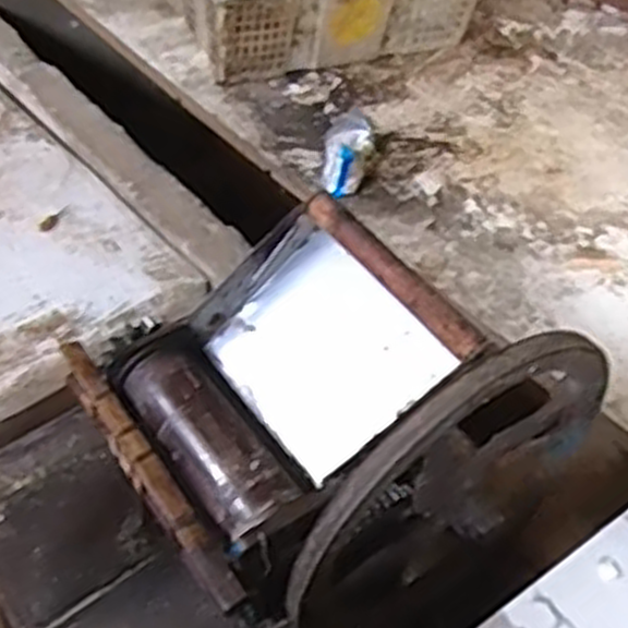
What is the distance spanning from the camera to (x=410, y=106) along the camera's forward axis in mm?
1297

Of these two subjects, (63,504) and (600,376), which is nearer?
(600,376)

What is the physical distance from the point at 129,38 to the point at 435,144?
1.740 feet

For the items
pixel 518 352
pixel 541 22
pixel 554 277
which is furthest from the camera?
pixel 541 22

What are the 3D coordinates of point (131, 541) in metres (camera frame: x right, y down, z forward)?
(-0.164, 0.197, 0.790)

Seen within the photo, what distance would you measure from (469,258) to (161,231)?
381 mm

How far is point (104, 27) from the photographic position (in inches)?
53.60

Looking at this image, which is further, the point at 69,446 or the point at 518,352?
the point at 69,446

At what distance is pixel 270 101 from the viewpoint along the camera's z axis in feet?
4.157

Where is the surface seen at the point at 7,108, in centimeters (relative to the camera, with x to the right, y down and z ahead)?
(-46.9, -31.3, 125.8)

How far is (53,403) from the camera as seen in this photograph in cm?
95.6

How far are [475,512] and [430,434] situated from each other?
0.376 ft

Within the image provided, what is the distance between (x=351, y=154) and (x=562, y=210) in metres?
0.280

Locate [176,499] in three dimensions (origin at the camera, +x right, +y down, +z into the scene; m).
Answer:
(-0.092, 0.119, 0.584)

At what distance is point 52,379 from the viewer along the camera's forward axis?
949mm

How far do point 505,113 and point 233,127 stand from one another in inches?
15.82

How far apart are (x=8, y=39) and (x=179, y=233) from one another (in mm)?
572

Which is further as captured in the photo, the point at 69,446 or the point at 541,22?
the point at 541,22

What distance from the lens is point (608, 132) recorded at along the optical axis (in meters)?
1.299

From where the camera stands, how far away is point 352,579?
588 millimetres

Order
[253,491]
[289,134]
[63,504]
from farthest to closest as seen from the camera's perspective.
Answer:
[289,134] → [63,504] → [253,491]

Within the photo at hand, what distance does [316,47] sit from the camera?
1296mm

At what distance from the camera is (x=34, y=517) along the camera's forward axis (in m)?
0.804
